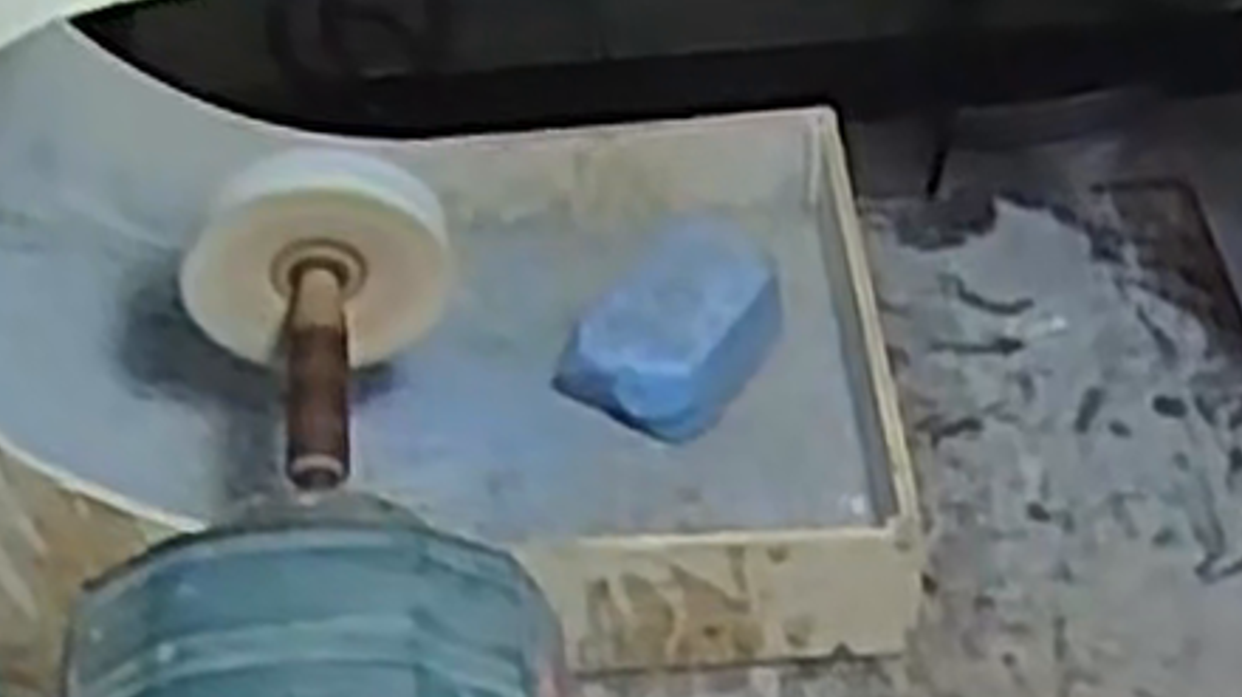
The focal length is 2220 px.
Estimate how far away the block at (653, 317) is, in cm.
78.6
